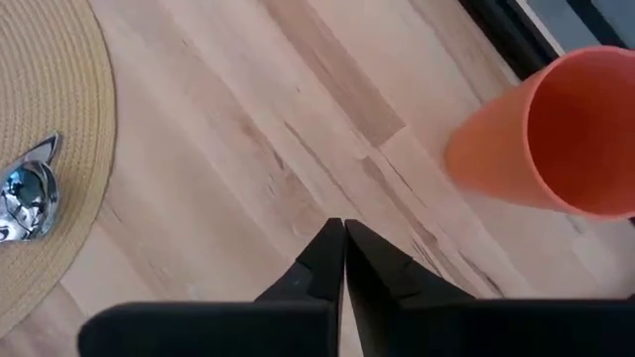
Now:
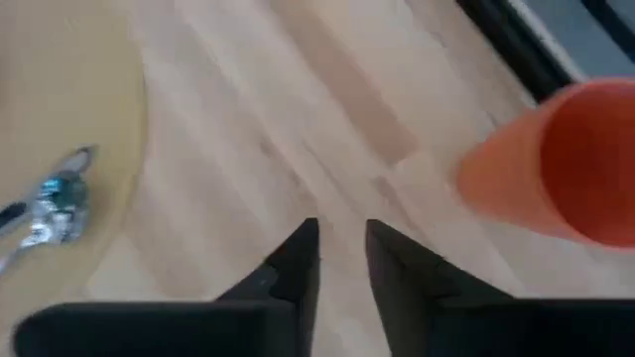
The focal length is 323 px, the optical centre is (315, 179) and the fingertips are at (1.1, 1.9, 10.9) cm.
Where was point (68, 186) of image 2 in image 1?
[34, 178]
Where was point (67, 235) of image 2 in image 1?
[35, 231]
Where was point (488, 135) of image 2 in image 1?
[474, 112]
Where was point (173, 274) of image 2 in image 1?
[156, 267]
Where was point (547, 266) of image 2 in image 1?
[531, 241]
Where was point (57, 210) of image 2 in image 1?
[22, 204]
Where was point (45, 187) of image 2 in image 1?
[10, 180]
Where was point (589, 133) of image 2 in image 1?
[576, 106]
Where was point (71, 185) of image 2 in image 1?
[37, 177]
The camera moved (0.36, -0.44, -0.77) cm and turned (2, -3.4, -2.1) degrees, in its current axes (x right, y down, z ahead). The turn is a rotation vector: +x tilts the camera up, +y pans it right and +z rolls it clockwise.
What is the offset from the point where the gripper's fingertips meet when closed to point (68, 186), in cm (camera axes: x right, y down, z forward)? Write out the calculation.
In image 1: (34, 178)
Lens distortion: small
Without the rotation = (34, 178) rotated by (-2, 3.4, 2.1) degrees = (66, 180)
Disparity in y = 180 - 186 = -6 px, too small to triangulate
Estimated depth ~ 22.3 cm
Right of the camera ~ -17.3 cm
Down from the camera ~ 0.5 cm
From the fingertips = (right, down, depth) - fingertips = (-17.3, 0.5, 22.3) - (1.1, 1.9, 10.9) = (-18.4, -1.4, 11.4) cm
Between the fingers? no
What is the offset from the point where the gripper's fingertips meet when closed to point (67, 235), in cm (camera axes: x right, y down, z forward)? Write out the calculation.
In image 1: (35, 231)
Lens distortion: small
Without the rotation = (35, 231) rotated by (-2, 3.4, 2.1) degrees = (64, 230)
Disparity in y = 230 - 235 = -5 px, too small to triangulate
Estimated depth ~ 23.0 cm
Right of the camera ~ -17.9 cm
Down from the camera ~ 4.1 cm
From the fingertips = (right, down, depth) - fingertips = (-17.9, 4.1, 23.0) - (1.1, 1.9, 10.9) = (-19.0, 2.2, 12.1) cm
Between the fingers? no
